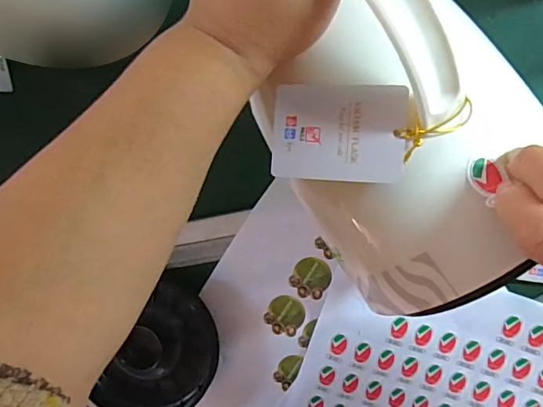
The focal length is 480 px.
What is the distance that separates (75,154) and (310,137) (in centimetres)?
11.5

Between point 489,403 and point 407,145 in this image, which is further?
point 489,403

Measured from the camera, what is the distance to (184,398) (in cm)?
44.5

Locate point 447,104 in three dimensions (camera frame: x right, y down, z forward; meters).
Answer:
(0.085, -0.048, 0.227)

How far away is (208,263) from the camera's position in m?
0.439

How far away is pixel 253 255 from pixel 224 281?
0.123ft

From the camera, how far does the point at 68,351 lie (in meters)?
0.214

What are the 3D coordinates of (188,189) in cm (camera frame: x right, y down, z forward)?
(-4.2, -0.7, 24.5)

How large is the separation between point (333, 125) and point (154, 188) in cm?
9.7

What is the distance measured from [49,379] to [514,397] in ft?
1.255

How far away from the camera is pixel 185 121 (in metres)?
0.224

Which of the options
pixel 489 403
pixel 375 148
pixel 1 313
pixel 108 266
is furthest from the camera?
pixel 489 403

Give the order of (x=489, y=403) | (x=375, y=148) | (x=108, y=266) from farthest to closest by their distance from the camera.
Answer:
(x=489, y=403) → (x=375, y=148) → (x=108, y=266)

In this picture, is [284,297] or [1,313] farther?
[284,297]

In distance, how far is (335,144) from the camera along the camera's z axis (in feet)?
0.815

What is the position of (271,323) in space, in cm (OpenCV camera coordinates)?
(0.0, 11.0, 43.8)

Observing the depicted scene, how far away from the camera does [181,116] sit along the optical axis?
0.223 meters

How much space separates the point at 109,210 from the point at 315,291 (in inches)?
9.91

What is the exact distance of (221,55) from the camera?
22.5 cm

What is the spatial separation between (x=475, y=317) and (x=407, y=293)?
7.03 inches

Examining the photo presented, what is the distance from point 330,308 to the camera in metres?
0.419

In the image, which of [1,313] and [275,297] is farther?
[275,297]

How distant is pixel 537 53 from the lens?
14.90 inches
